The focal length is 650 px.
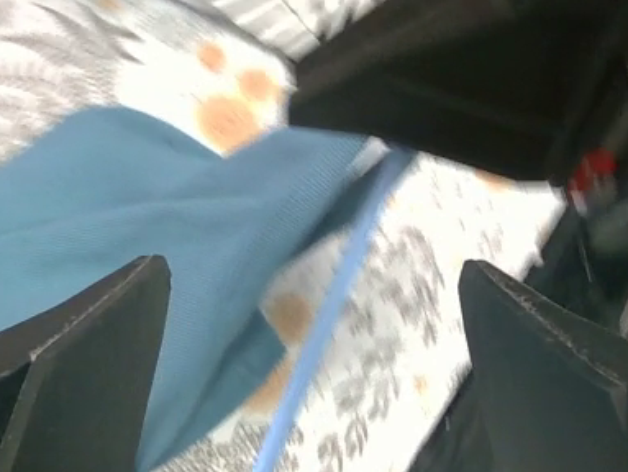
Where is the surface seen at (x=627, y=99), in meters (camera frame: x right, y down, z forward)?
(0.071, -0.031, 0.143)

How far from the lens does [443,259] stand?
1.542 feet

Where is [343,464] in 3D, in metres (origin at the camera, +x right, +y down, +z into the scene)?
(0.018, 0.135, 0.389)

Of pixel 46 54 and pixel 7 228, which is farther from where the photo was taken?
pixel 46 54

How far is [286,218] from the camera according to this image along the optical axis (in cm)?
29.5

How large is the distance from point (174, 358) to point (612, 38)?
0.851 ft

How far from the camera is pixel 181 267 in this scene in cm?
33.1

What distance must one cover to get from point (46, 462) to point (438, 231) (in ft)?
1.350

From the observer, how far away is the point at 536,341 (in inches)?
4.00

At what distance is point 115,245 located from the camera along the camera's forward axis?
33.5 centimetres

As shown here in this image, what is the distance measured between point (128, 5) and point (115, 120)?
0.397 feet

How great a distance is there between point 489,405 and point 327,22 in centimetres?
40.0

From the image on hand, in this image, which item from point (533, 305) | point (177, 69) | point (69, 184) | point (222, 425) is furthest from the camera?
point (177, 69)

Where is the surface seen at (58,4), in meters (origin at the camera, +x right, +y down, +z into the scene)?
(-0.175, -0.159, 0.429)

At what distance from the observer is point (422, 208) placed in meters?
0.480

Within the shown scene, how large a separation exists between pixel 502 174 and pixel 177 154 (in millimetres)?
241

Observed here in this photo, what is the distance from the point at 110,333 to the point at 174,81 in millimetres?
358

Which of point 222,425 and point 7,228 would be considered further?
point 222,425

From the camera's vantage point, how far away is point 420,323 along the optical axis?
443mm

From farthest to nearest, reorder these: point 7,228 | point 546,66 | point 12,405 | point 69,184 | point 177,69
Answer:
1. point 177,69
2. point 69,184
3. point 7,228
4. point 546,66
5. point 12,405

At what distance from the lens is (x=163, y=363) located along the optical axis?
330 millimetres

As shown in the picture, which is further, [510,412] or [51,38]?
[51,38]

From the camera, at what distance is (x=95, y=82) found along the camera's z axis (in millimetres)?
419
